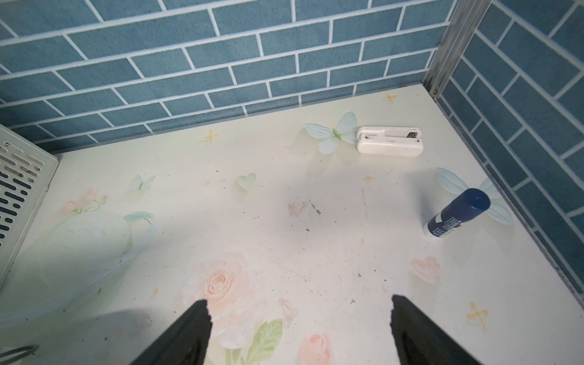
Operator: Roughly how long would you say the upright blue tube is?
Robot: About 88 millimetres.
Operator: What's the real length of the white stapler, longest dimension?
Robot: About 105 millimetres.
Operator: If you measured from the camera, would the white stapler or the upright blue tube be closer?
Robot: The upright blue tube.
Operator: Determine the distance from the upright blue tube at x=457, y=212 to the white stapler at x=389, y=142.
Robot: About 155 millimetres.
